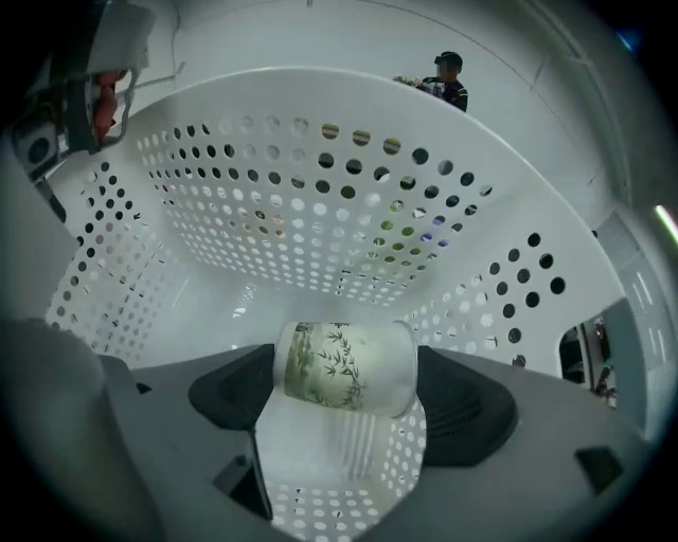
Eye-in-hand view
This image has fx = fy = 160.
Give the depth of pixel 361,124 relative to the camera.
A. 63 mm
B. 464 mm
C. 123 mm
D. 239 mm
A
